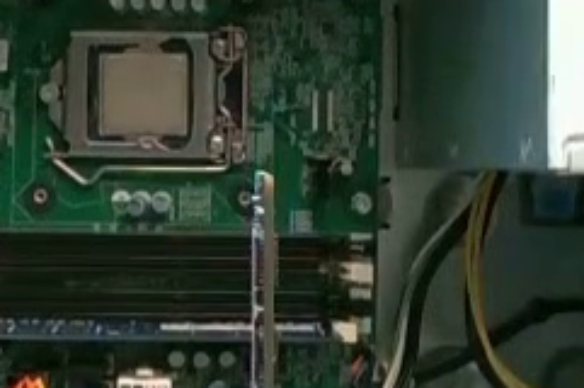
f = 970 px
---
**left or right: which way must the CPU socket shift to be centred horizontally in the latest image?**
right

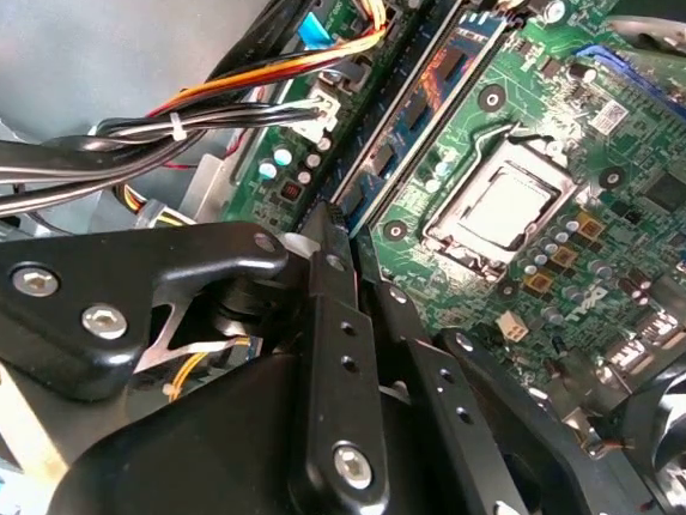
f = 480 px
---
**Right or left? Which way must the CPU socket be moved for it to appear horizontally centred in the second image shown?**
left

